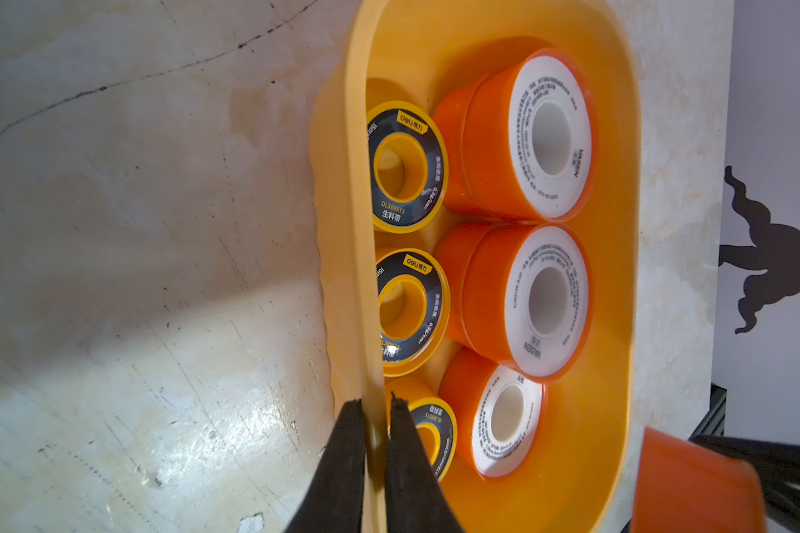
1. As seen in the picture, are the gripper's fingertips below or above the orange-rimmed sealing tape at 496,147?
Below.
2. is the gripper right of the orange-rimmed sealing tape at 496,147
Nope.
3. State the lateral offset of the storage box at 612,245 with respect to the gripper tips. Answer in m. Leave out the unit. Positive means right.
0.132
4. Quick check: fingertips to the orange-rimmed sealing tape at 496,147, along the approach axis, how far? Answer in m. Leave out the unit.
0.072
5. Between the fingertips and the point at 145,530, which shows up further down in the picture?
The point at 145,530.
